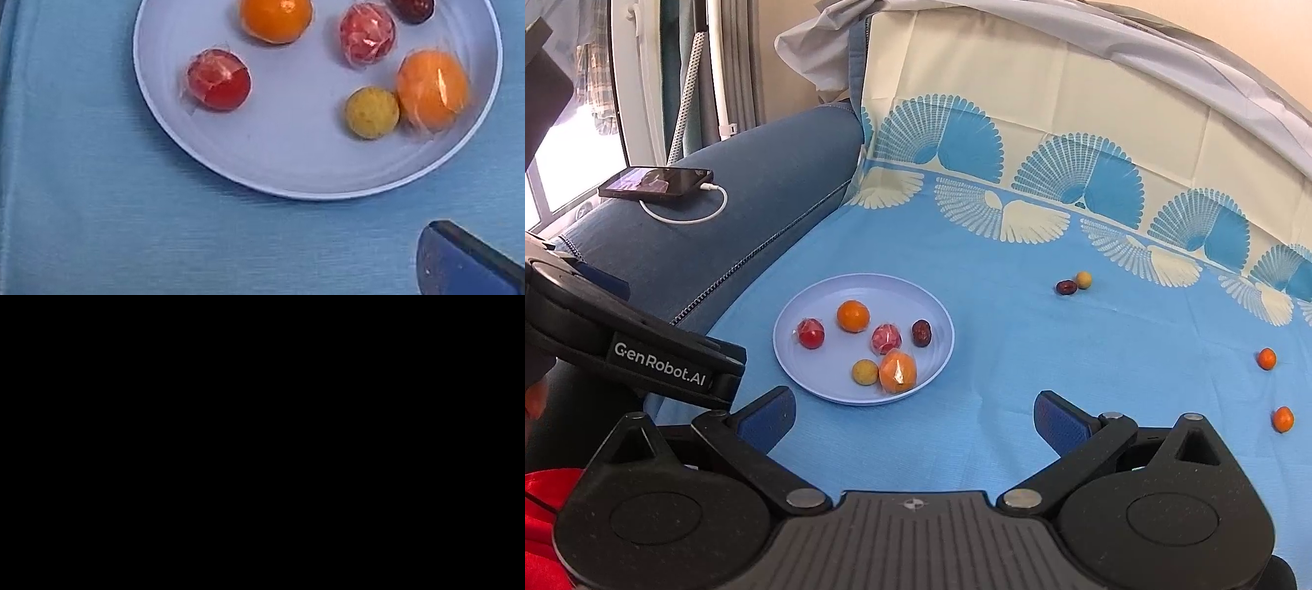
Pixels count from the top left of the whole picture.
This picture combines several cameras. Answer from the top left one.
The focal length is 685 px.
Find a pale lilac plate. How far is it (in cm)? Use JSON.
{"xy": [200, 144], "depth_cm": 34.7}
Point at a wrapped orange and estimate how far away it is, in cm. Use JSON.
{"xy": [431, 87], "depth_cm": 32.8}
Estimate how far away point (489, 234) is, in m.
0.309
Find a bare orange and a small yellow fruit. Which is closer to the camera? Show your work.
Bare orange: at (275, 10), depth ≈ 37.4 cm
Small yellow fruit: at (371, 112), depth ≈ 33.8 cm
Comparison: 33.8 < 37.4
Answer: small yellow fruit
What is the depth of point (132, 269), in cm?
31.7
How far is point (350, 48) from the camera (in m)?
0.364
